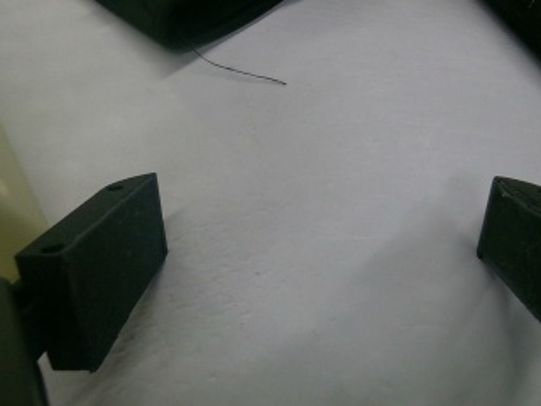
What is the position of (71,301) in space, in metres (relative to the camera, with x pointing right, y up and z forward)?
(-0.033, -0.017, 0.064)

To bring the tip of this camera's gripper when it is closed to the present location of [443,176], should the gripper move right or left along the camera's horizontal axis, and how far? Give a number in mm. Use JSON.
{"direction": "right", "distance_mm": 39}

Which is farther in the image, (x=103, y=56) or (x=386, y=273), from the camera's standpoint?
(x=103, y=56)

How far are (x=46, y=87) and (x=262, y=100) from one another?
7.2cm

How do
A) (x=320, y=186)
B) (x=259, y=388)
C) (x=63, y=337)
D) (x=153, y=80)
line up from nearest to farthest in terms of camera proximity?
(x=63, y=337)
(x=259, y=388)
(x=320, y=186)
(x=153, y=80)

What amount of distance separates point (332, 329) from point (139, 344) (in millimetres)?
47

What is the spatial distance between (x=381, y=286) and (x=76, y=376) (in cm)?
7.7

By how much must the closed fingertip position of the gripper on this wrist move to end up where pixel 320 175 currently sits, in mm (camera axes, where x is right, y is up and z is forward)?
(2, 4, 2)

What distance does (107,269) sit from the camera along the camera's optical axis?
7.2 cm

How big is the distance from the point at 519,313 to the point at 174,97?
12.0cm

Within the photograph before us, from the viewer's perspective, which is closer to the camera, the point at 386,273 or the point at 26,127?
the point at 386,273

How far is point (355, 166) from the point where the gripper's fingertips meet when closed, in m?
0.015

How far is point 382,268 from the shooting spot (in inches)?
3.79

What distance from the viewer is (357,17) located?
0.138 m

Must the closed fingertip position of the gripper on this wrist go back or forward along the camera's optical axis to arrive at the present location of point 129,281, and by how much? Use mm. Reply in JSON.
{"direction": "back", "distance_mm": 27}

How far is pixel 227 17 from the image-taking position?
13.6 cm

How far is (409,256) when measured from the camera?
0.097 metres

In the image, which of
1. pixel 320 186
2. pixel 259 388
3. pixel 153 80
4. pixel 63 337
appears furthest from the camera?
pixel 153 80

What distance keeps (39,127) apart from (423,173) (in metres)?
0.120

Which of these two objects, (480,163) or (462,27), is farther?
(462,27)

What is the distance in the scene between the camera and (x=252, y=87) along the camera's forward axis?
0.410ft

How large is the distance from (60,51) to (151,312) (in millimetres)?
100

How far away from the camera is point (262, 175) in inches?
4.34

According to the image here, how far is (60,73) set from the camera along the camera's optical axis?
13.0cm

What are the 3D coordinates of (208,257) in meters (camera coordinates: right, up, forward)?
(-0.016, -0.015, 0.100)

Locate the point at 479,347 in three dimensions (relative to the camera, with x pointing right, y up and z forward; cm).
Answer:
(5.2, -3.6, 8.6)

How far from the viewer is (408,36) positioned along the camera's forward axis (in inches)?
5.24
